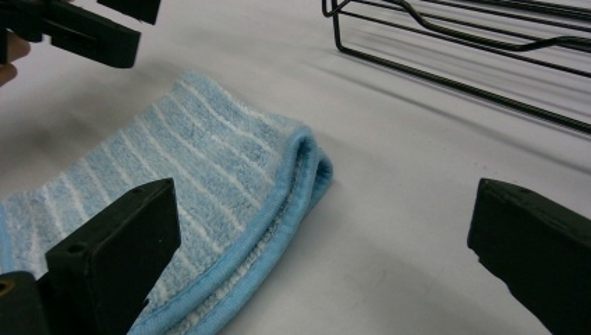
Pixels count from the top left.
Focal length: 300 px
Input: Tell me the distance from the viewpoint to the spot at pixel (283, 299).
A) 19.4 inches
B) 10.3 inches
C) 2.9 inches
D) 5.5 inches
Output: D
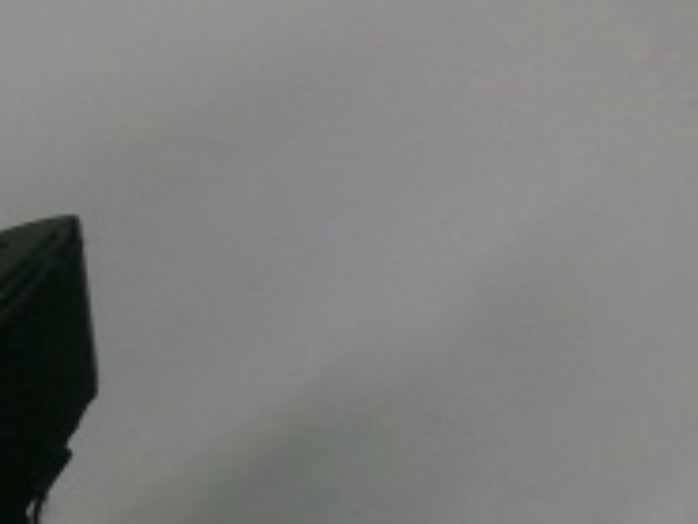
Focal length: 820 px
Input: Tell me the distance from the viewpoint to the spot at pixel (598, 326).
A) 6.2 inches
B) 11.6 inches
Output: A
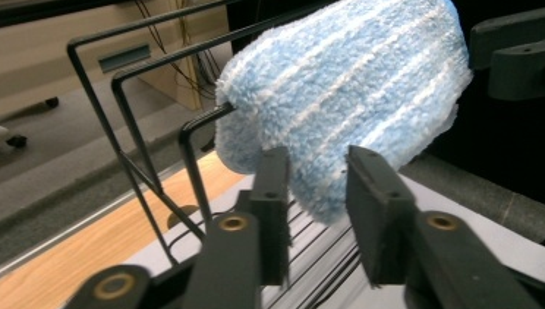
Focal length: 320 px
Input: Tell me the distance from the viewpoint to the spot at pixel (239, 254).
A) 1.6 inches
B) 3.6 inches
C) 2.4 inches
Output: C
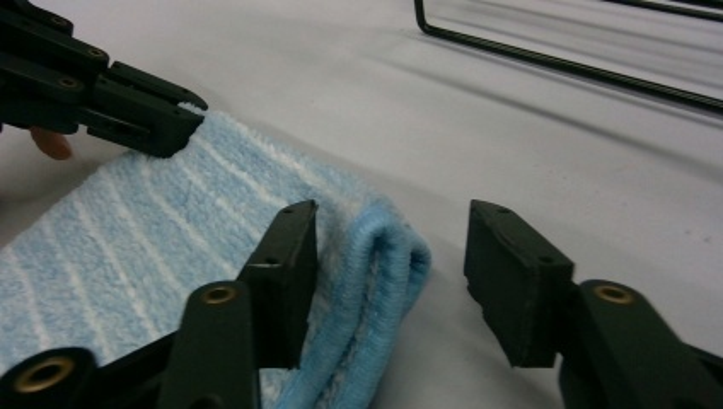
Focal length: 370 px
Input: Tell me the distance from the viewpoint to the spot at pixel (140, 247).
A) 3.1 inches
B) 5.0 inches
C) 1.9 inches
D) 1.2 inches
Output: B
